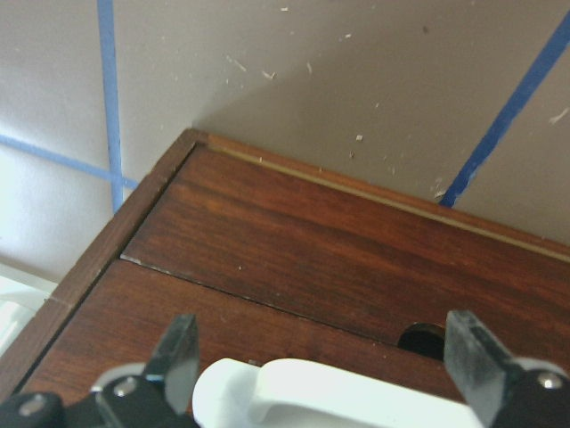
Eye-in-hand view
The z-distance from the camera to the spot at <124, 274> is 19.3cm.
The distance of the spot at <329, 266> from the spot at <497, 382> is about 12.2cm.
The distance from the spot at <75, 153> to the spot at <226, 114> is 14.1cm.
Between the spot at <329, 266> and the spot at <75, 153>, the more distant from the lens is the spot at <75, 153>.
